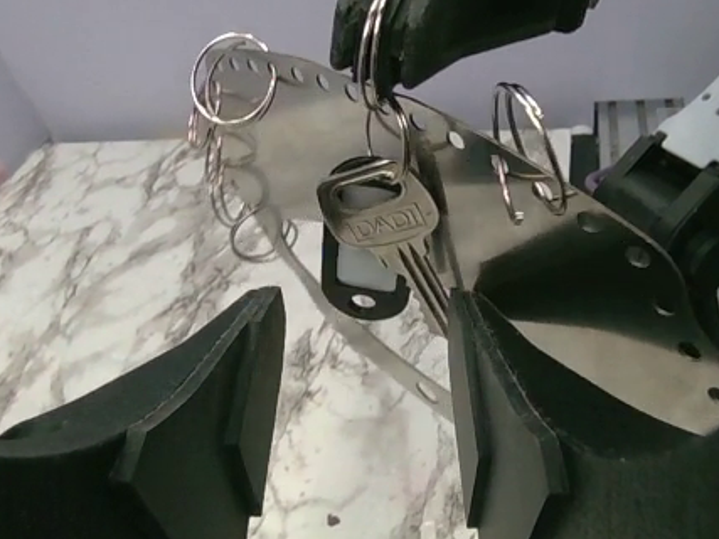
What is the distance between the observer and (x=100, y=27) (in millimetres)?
796

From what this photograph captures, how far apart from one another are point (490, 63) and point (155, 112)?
0.445 m

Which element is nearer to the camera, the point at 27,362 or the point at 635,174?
the point at 635,174

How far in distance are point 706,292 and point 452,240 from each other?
31.6 cm

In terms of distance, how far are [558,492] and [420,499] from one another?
397 mm

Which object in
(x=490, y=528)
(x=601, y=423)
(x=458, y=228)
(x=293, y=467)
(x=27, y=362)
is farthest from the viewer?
(x=27, y=362)

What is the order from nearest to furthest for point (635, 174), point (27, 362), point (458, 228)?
point (458, 228) → point (635, 174) → point (27, 362)

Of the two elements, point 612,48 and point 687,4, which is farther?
point 612,48

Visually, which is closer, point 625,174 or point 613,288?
point 613,288

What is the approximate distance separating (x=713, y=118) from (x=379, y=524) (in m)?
0.329

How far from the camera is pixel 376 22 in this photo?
11.5 centimetres

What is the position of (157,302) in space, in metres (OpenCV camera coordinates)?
(-0.188, 0.030, 0.630)

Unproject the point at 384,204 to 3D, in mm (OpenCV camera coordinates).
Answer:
(6, -14, 145)

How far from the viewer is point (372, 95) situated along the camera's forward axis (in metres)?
0.124

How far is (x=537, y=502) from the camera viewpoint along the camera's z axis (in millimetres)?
71

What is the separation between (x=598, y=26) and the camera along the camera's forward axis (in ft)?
2.128

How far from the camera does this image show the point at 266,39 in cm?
75.7

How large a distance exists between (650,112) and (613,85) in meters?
0.049

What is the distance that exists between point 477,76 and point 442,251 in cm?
61.9

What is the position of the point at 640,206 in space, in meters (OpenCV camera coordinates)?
(0.173, -0.039, 0.395)

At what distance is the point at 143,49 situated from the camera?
0.806m

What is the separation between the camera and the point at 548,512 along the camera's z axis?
67 mm

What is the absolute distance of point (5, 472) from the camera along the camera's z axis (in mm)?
50
